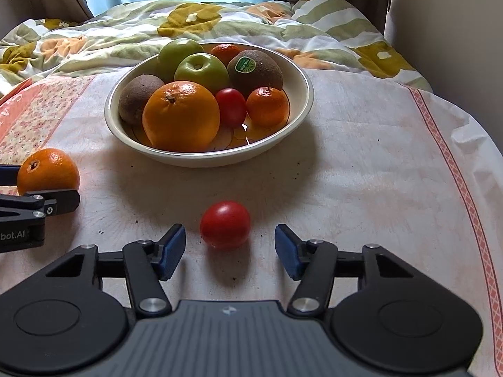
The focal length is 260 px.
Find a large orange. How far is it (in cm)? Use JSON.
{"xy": [181, 119], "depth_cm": 18.0}
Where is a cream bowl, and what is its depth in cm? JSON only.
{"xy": [297, 85], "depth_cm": 24.5}
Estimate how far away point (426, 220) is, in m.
0.166
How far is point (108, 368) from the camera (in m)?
0.034
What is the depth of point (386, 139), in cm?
22.7
